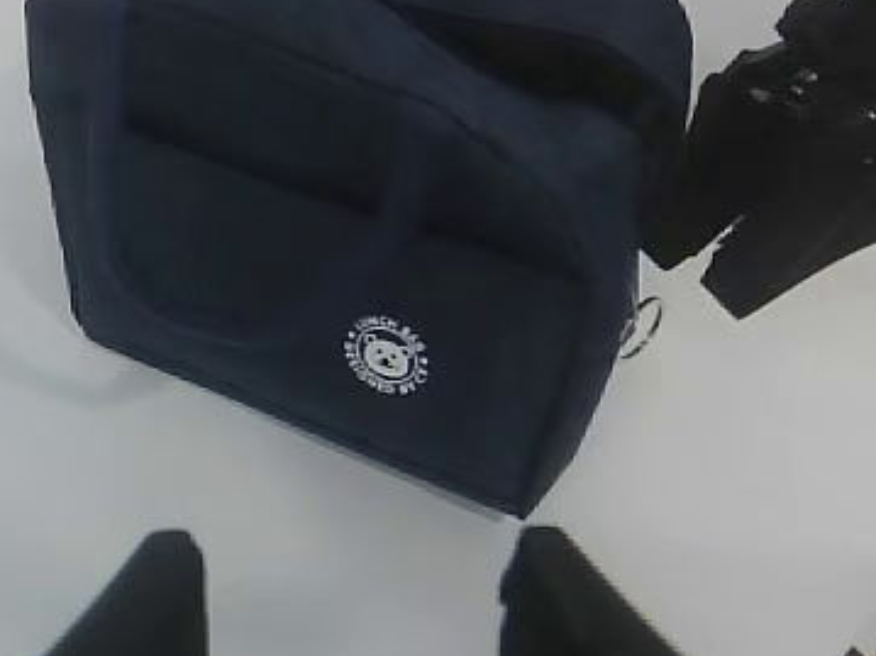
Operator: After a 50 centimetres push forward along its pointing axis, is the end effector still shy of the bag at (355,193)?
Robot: No
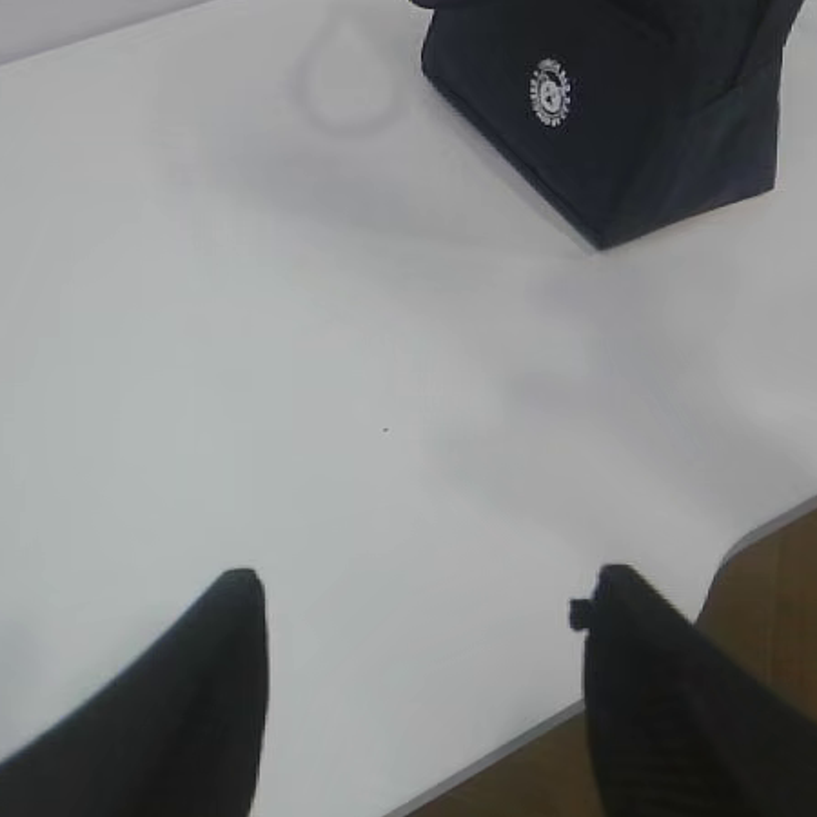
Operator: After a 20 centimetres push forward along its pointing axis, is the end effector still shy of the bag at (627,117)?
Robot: Yes
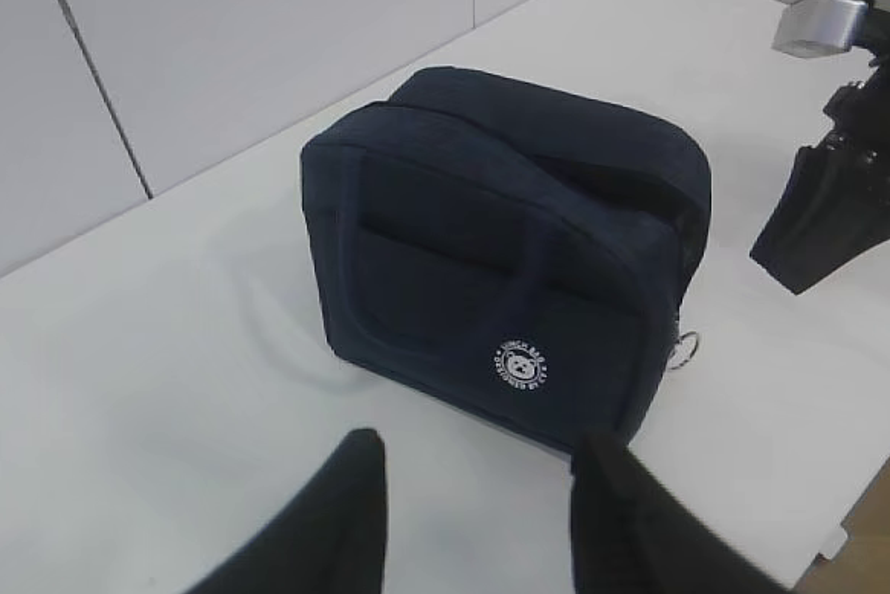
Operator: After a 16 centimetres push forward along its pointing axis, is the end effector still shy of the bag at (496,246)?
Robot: Yes
